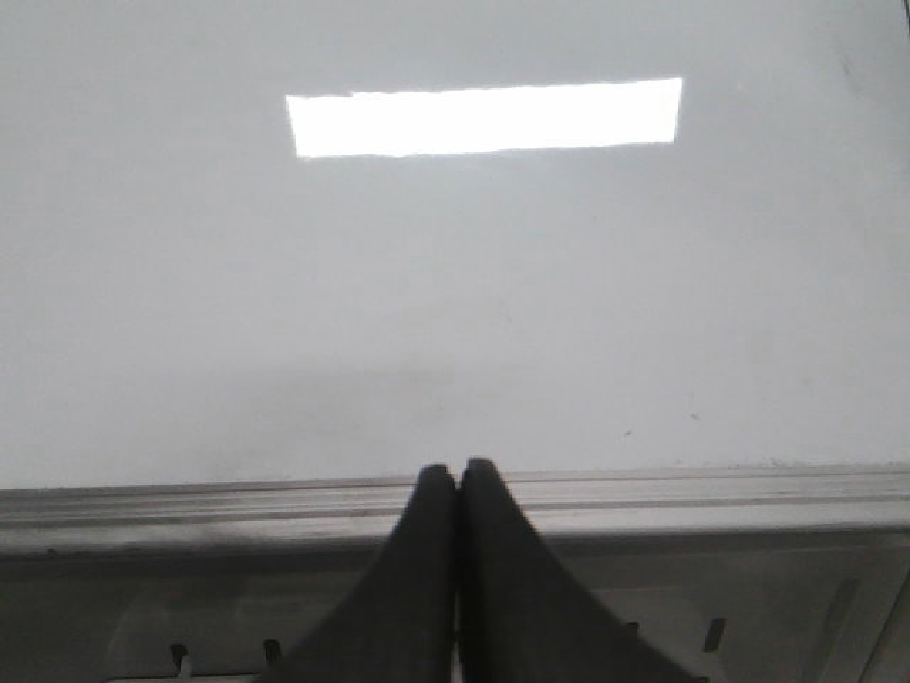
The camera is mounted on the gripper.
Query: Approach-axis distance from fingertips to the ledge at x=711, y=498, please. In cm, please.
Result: 8.1 cm
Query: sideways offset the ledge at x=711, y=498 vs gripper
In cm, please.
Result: 7.7 cm right
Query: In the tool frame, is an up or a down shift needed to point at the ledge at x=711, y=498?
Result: down
